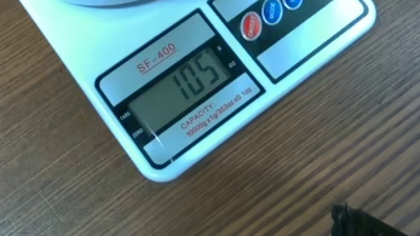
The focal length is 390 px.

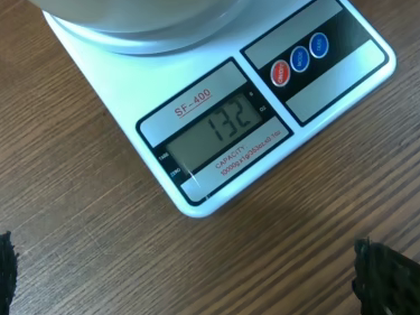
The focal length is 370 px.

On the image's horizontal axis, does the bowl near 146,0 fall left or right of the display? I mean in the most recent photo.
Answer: Left
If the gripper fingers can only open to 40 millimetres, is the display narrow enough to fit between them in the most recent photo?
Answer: Yep
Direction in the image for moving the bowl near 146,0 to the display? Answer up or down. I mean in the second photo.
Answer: Down
